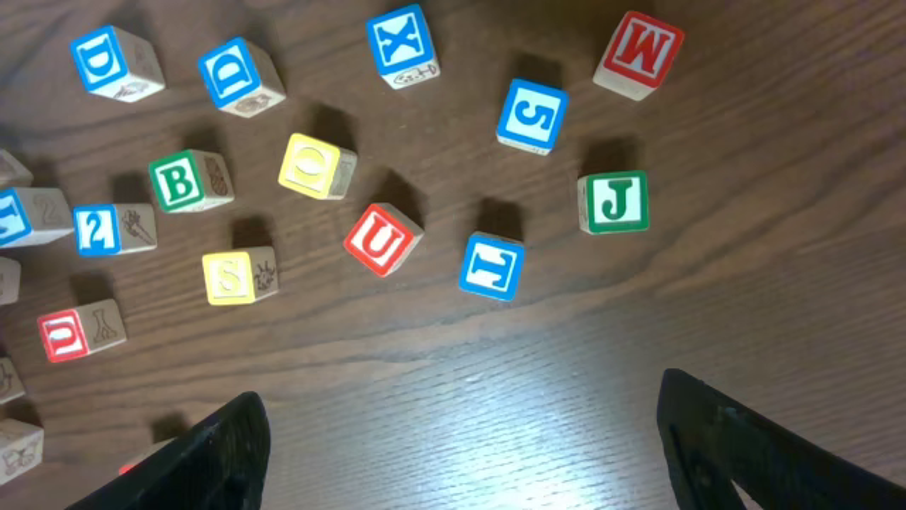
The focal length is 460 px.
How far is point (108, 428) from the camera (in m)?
0.325
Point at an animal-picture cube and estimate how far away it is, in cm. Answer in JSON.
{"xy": [244, 84], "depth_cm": 25.2}
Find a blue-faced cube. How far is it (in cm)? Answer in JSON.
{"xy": [118, 65], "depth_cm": 26.1}
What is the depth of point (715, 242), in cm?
25.8
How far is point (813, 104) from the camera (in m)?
0.244
